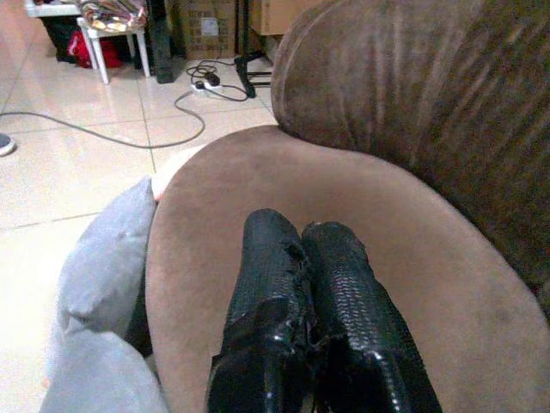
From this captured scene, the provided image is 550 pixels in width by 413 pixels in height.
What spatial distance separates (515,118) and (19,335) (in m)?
1.03

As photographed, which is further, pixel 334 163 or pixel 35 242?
pixel 35 242

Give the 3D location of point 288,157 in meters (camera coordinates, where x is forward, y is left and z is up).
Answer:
(0.638, -0.025, 0.083)

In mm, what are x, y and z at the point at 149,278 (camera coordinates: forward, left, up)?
(460, 163, -99)

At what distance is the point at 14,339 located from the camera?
76.5 cm

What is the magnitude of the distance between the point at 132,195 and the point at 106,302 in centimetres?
20.0

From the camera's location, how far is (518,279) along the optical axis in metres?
0.49

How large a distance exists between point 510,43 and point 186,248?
554 mm

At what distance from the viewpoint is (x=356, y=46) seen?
624 millimetres

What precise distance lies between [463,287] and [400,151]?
302 mm

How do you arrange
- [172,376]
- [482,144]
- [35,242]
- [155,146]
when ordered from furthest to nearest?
[155,146]
[35,242]
[482,144]
[172,376]

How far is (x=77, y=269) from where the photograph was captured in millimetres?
470

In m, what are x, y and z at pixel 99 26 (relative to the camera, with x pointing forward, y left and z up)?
(1.611, 0.806, 0.813)

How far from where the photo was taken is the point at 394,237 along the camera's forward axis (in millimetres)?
498

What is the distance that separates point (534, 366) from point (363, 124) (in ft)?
1.49

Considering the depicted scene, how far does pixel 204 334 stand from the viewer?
0.38 meters

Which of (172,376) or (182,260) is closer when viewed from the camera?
(172,376)

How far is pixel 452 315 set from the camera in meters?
0.41

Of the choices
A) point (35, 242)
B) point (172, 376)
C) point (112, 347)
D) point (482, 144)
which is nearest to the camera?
point (172, 376)

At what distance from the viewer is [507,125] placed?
50.8 cm

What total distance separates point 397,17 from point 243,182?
389 millimetres

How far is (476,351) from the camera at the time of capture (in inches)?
15.22
